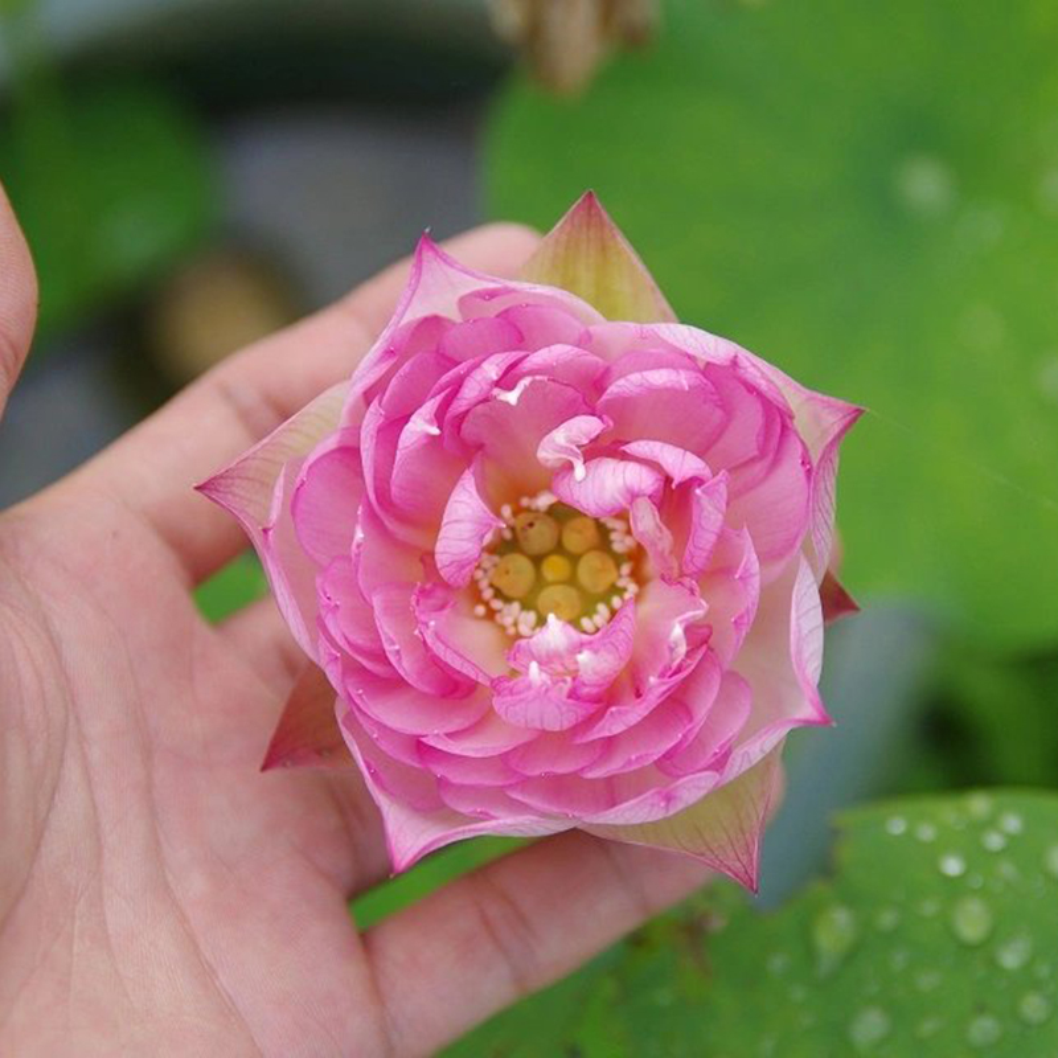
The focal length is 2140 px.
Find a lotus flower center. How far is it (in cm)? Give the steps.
Position in the image: (554, 568)
Edges: (474, 579), (632, 556)
Apparent size = sqrt((632 - 474)**2 + (579 - 556)**2) = 160 px
Actual size ~ 2.3 cm
Depth = focal length * actual size / apparent size = 2140 * 2.3 / 160 = 30.8 cm
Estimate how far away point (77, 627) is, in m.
0.30
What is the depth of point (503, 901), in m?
0.32
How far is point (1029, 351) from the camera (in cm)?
36.0
